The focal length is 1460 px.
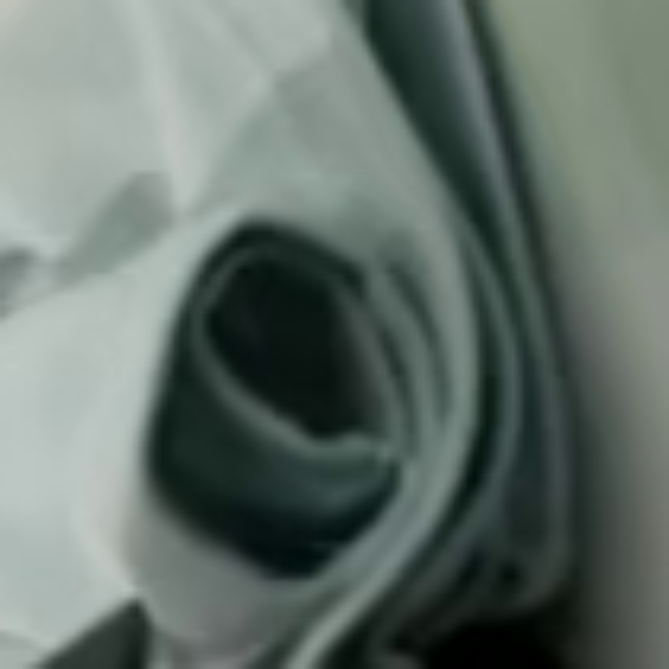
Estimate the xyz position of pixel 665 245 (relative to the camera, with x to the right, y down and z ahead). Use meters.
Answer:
(0.028, -0.008, 0.125)

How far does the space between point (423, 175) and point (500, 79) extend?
0.011 meters

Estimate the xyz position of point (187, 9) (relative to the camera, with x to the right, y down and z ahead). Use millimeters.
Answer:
(-15, -32, 144)

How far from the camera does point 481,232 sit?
13.3 cm

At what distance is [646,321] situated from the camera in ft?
0.427

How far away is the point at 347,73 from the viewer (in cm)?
13.4

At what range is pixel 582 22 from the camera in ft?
0.402

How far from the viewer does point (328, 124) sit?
0.136 meters

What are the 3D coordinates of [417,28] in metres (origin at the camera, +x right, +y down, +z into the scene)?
(0.007, -0.027, 0.131)

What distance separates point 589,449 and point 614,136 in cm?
3.0

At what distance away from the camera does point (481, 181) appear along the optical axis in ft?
0.433

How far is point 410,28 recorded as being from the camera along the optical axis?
0.431ft

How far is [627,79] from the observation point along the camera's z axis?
122 millimetres

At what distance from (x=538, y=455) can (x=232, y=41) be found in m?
0.049

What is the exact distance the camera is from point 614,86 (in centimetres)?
12.3

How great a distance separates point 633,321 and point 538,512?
0.068ft
